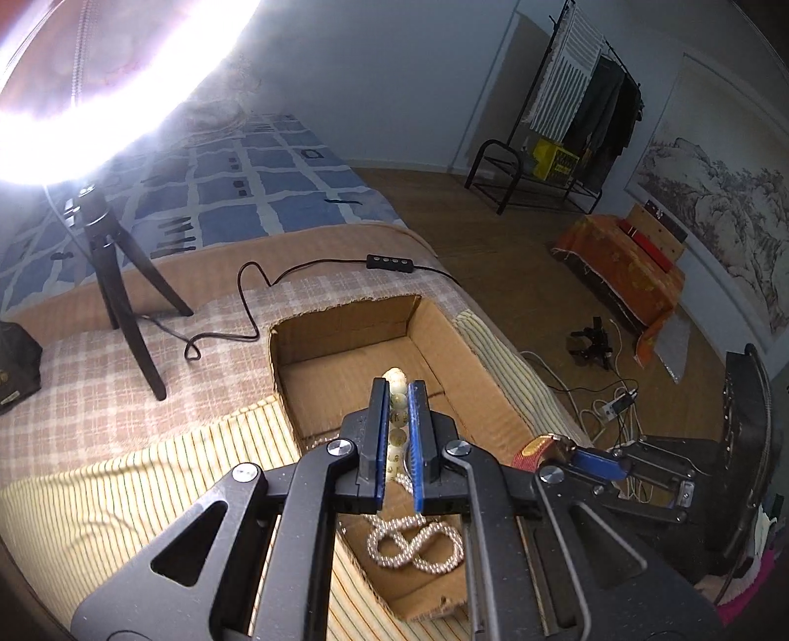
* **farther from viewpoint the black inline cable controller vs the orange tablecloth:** The orange tablecloth
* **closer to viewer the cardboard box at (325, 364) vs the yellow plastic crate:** The cardboard box
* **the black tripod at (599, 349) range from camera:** 889 millimeters
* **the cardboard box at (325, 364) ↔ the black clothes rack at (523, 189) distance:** 2350 millimeters
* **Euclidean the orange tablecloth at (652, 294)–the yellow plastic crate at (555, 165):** 1097 millimeters
